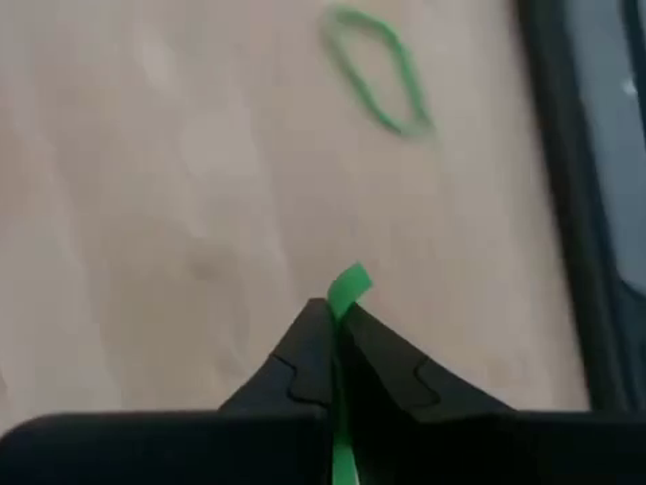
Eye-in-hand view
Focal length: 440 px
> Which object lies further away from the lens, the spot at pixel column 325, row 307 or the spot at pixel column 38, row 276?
The spot at pixel column 38, row 276
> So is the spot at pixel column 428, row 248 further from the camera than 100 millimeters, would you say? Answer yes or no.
Yes
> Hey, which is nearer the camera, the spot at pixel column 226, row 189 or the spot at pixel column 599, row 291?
The spot at pixel column 226, row 189
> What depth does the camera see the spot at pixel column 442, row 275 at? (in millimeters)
240 millimeters
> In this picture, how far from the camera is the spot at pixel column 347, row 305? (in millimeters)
104 millimeters
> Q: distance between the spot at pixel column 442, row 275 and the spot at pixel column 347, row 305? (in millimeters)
148 millimeters
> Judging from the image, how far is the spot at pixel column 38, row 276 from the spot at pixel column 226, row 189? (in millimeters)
93 millimeters
